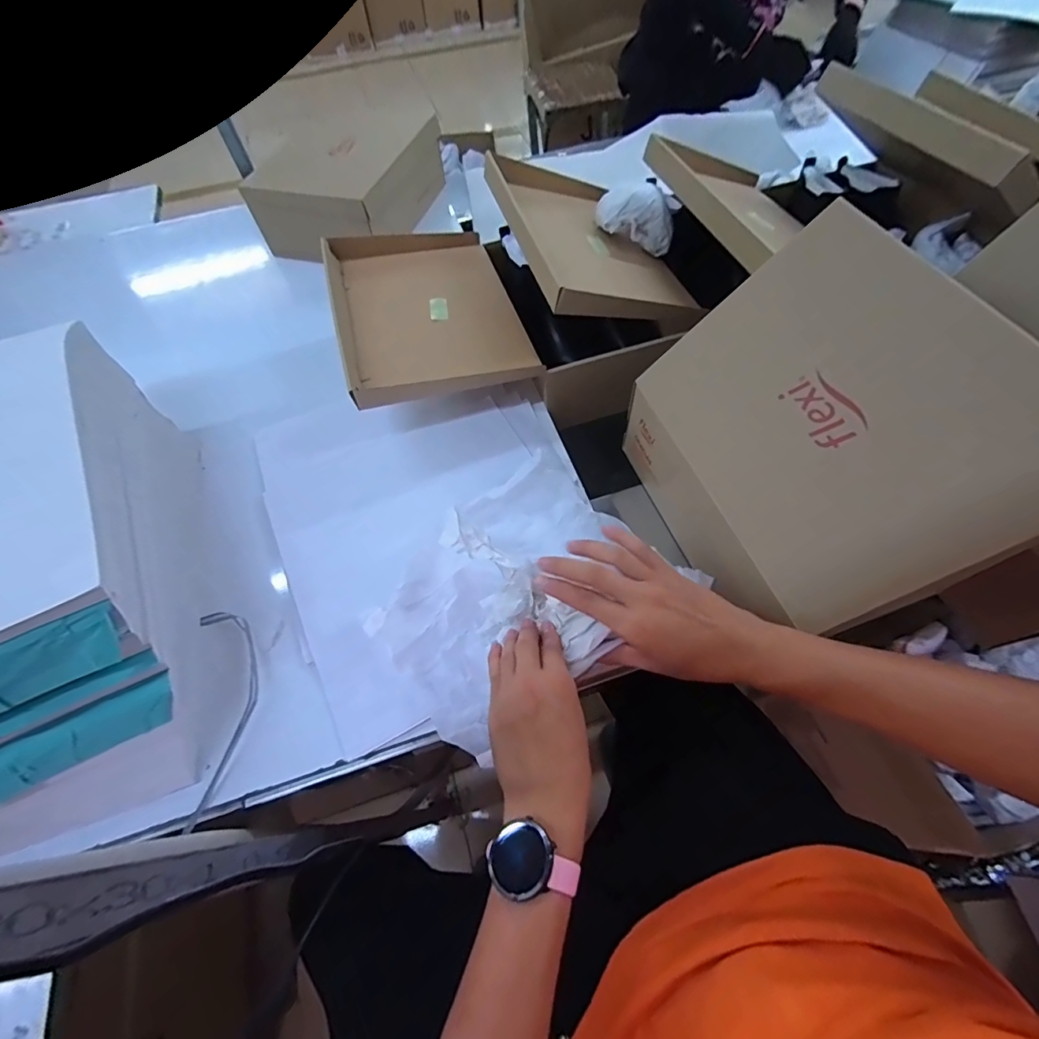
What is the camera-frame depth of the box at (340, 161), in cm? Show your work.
Edges: (241, 183), (443, 182)
Actual size across the view ≈ 41.9 cm
Size in the image = √((443 − 241)² + (183 − 182)²) = 202 px
Focal length ≈ 470 px
Distance = focal length × actual size / size in the image = 470 × 41.9 / 202 = 97.5 cm
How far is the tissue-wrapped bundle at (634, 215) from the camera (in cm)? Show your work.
Edges: (595, 219), (672, 219)
Actual size across the view ≈ 12.0 cm
Size in the image = 672 − 595 = 77 px
Distance = focal length × actual size / size in the image = 470 × 12.0 / 77 = 73.2 cm
